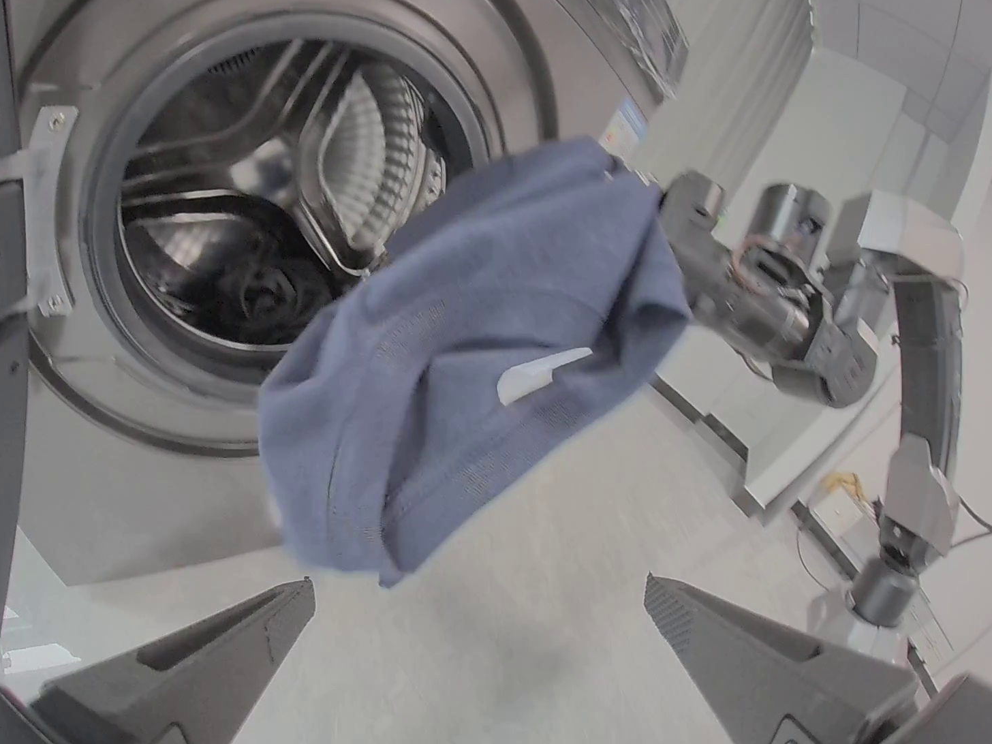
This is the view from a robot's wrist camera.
Width of the navy garment at (475, 347) please.
around 3.9 inches
